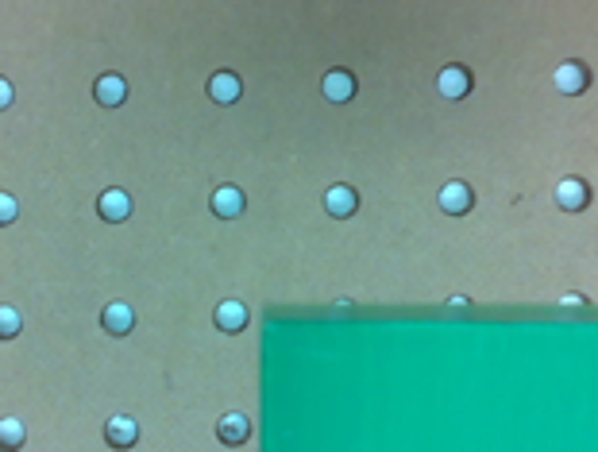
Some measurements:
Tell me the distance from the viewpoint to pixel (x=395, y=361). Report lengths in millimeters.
118 mm
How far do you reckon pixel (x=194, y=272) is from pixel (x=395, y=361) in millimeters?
146 mm
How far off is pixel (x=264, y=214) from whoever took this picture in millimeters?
260 mm
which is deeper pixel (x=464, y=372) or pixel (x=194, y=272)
pixel (x=194, y=272)
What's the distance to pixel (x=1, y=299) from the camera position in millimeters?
259 mm
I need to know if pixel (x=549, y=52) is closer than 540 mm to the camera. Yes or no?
yes
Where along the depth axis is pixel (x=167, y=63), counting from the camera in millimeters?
259 mm
